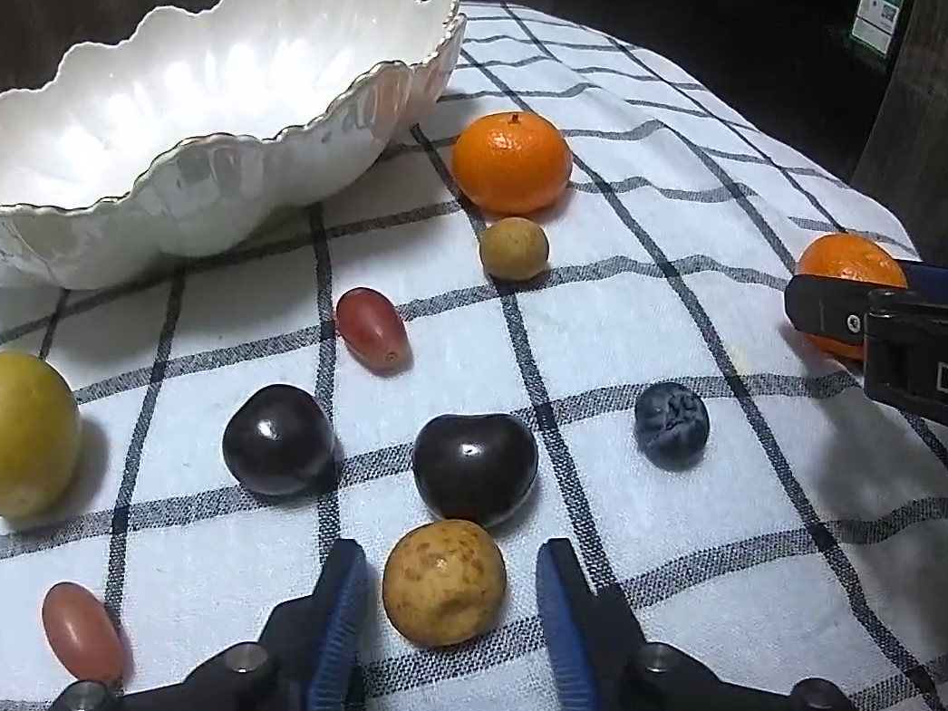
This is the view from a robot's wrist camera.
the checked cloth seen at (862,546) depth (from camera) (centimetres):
11.8
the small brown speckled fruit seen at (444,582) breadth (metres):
0.025
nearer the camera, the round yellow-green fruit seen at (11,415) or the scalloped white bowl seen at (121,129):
round yellow-green fruit
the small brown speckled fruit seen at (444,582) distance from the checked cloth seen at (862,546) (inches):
4.5
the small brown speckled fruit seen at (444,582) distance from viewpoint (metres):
0.105
